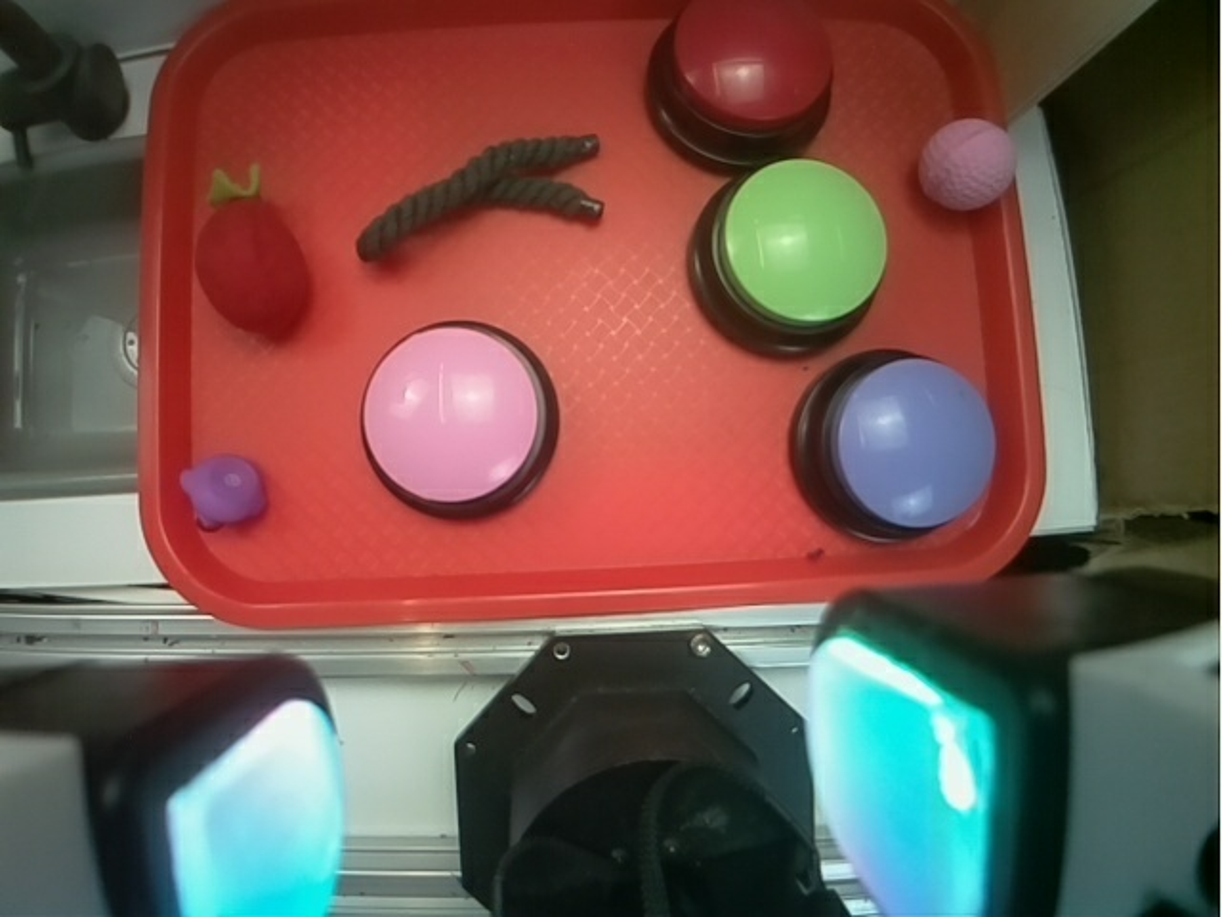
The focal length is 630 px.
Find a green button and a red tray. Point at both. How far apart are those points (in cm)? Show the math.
Green button: pixel (804, 234), depth ≈ 26.3 cm
Red tray: pixel (669, 505), depth ≈ 29.1 cm
Offset in the image plane ≈ 12.8 cm
Depth offset = 29.1 − 26.3 = 2.8 cm
Straight-line distance = √(offset in the image plane² + depth offset²) = √(12.8² + 2.8²) = 13.1 cm
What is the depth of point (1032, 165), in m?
0.31
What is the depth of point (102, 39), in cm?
28.7
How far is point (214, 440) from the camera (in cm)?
28.8
